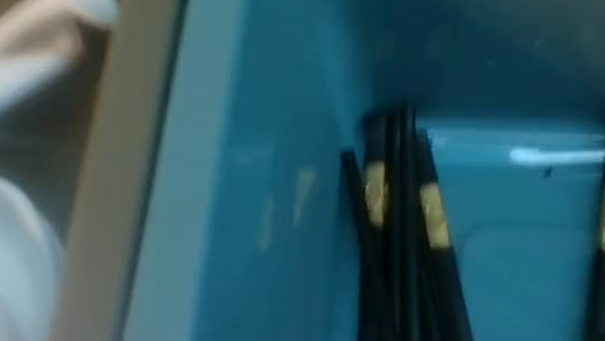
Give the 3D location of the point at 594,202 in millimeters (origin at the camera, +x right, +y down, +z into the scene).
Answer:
(81, 9, 285)

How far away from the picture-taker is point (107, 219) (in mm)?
211

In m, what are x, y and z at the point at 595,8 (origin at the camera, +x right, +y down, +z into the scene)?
(0.076, -0.042, 0.265)

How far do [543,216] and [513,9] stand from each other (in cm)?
5.8

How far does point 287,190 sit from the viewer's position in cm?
25.4

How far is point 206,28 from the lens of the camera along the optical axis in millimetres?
231

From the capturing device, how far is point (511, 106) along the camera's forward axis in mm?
296

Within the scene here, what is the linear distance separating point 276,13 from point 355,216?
67mm

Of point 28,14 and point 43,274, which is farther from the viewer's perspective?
point 28,14

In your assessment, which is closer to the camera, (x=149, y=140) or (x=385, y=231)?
(x=149, y=140)

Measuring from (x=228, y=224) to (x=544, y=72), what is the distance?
0.11 meters

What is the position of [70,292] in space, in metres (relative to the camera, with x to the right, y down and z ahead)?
(-0.046, 0.024, 0.203)

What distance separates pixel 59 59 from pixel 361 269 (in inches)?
3.83

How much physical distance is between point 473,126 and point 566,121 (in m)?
0.03

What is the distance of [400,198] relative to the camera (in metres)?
0.29

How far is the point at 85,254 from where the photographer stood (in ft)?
0.68

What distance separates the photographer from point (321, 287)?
0.27m

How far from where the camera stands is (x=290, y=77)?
10.03 inches

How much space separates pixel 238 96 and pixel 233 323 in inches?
1.95

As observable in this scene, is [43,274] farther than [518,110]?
No

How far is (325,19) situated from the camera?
0.27m
